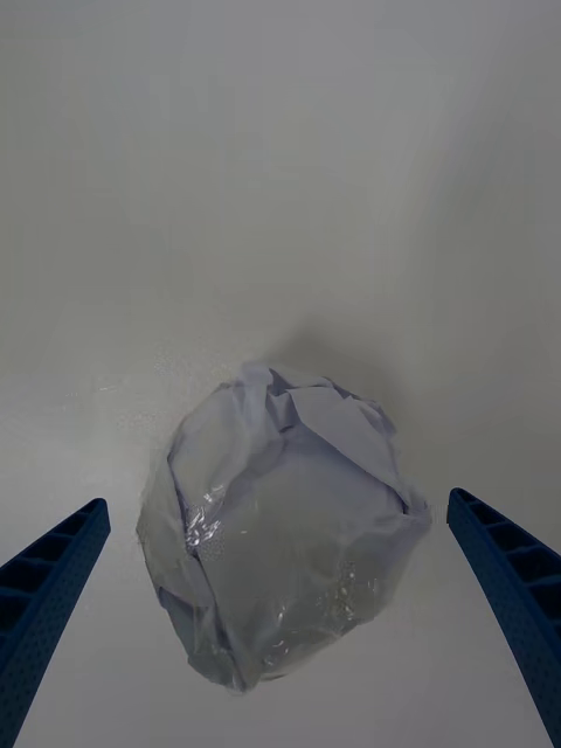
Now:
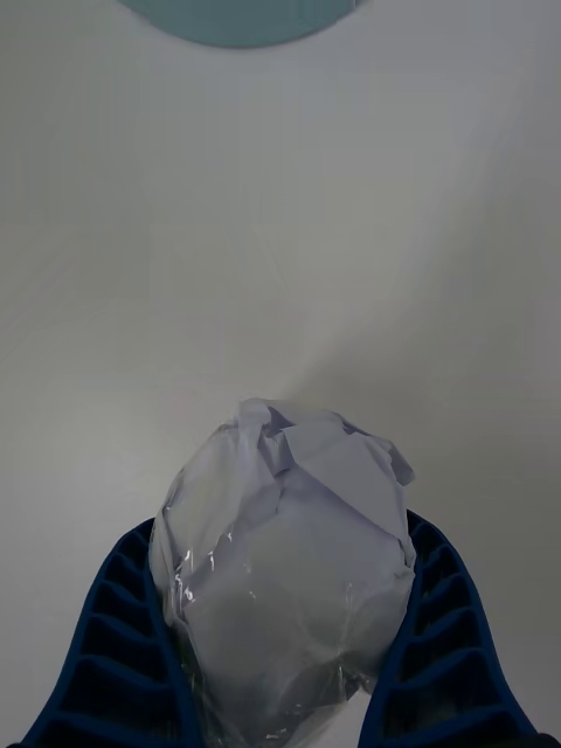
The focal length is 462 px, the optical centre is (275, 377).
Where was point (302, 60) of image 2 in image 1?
out of view
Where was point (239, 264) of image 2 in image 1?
[131, 197]
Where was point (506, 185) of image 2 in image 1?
[433, 63]
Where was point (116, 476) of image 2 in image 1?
[27, 450]
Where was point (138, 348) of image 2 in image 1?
[31, 307]
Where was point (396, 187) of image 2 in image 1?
[303, 82]
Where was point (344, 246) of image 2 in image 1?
[248, 160]
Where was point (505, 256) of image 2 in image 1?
[438, 150]
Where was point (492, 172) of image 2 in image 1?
[415, 49]
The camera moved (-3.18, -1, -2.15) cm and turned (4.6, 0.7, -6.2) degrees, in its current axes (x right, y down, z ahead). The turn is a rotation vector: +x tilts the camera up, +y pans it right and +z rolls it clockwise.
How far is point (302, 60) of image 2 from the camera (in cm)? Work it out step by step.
In image 1: out of view, so can't triangulate
Depth ≈ 19.0 cm
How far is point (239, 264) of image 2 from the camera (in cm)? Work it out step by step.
In image 1: (131, 197)
Lens distortion: small
Without the rotation = (131, 197) rotated by (-4.6, -0.7, 6.2) degrees = (147, 224)
Disparity in x = 147 - 239 = -92 px
Pixels from centre = 147 - 275 = -128 px
Depth = (focal length × move right - pixels from centre × move ahead) / disparity = (462 × (-3.18) - (-128) × (-2.15)) / (-92) = (-1469.16 - 275.2) / (-92) = -1744.36 / (-92) = 19.0 cm
